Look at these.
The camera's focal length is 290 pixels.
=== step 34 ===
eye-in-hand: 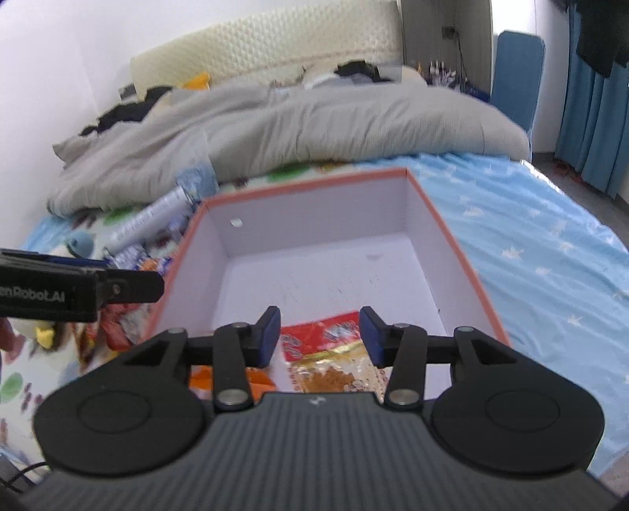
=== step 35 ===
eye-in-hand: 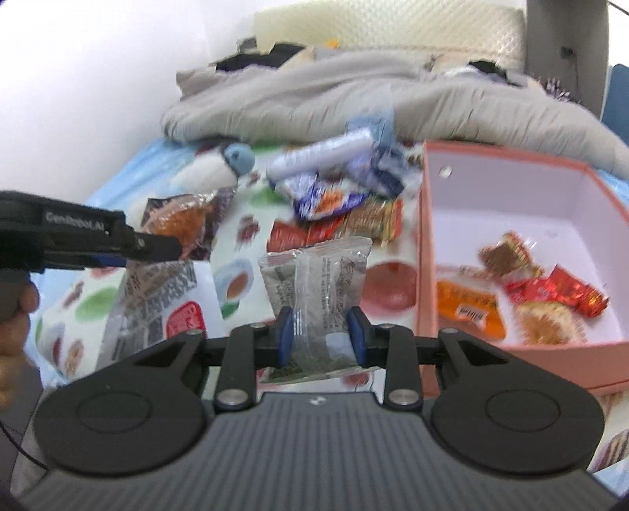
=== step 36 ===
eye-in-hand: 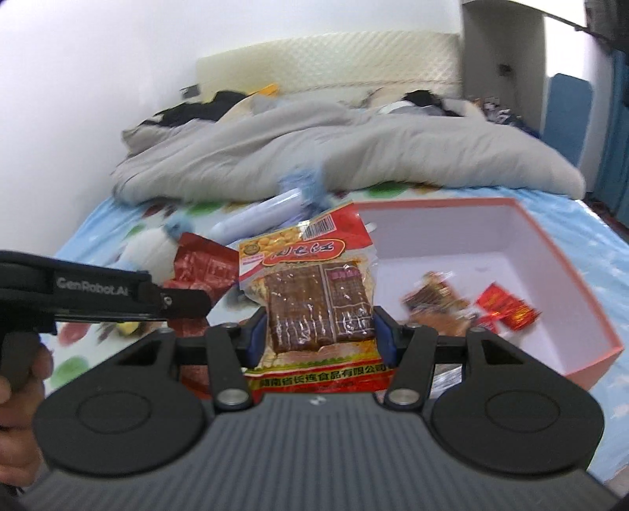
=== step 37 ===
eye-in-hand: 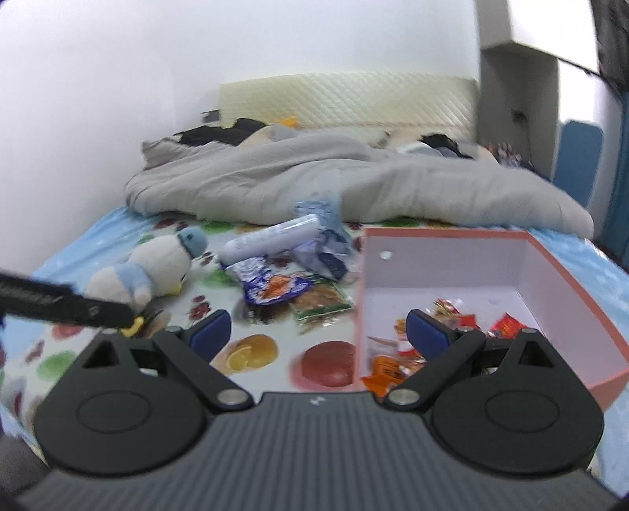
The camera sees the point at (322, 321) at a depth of 45.0 cm.
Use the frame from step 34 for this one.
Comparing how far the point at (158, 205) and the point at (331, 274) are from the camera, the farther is the point at (158, 205).
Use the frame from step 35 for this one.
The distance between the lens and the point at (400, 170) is 49.2 cm.
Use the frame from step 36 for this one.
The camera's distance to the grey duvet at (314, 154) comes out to 72.3 cm.
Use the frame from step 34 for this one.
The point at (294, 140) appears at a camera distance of 65.5 cm.
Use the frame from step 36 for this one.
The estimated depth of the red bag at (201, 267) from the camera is 21.3 cm.
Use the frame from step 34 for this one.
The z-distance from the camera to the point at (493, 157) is 60.4 cm.
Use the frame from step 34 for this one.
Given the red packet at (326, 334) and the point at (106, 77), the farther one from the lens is the point at (106, 77).
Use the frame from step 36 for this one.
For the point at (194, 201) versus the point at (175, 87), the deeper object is the point at (175, 87).
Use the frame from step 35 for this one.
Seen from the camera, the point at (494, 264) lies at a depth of 34.1 cm.
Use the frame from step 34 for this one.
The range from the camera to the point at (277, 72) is 159.5 cm.
